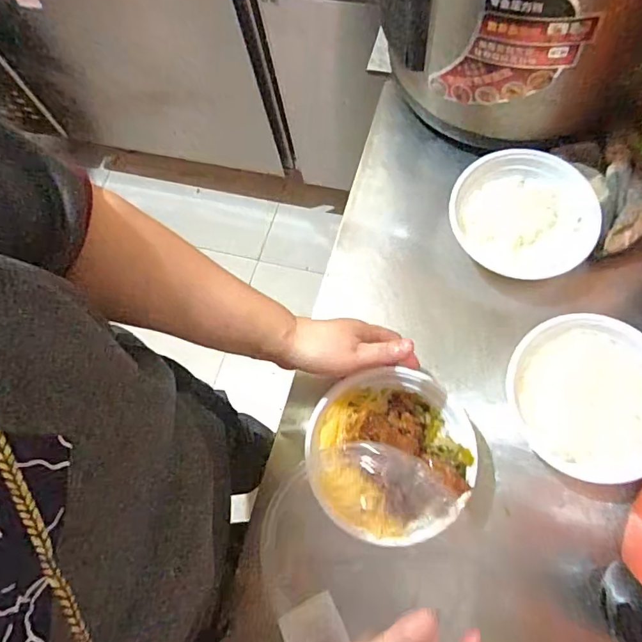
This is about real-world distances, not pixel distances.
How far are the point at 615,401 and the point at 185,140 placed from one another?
114.4 centimetres

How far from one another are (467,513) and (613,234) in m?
0.337

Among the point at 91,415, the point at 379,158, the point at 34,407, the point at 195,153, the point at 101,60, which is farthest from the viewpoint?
the point at 195,153

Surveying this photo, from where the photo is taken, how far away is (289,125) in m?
1.115

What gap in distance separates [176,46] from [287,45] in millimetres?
255

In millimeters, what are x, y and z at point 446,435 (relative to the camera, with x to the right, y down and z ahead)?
(126, 115, 491)

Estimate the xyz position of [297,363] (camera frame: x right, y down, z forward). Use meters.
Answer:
(-0.020, 0.037, 0.436)

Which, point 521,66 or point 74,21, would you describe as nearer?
point 521,66

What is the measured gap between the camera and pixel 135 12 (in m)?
0.947

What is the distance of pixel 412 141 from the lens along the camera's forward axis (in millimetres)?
635

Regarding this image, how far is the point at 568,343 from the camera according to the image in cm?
50.1

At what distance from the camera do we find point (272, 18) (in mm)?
858

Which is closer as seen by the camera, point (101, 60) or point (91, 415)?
point (91, 415)

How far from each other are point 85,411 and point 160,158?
1.377m

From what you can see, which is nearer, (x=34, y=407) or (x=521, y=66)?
(x=34, y=407)

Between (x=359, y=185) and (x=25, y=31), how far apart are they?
2.978 ft

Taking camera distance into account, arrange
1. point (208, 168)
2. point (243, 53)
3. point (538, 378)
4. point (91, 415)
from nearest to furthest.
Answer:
point (91, 415)
point (538, 378)
point (243, 53)
point (208, 168)

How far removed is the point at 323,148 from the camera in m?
1.136

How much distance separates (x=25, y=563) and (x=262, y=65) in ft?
3.249

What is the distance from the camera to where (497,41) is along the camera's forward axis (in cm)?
46.1

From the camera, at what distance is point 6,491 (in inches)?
8.15

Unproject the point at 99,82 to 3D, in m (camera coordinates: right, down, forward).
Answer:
(-0.510, -0.551, 1.160)

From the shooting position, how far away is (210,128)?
47.72 inches
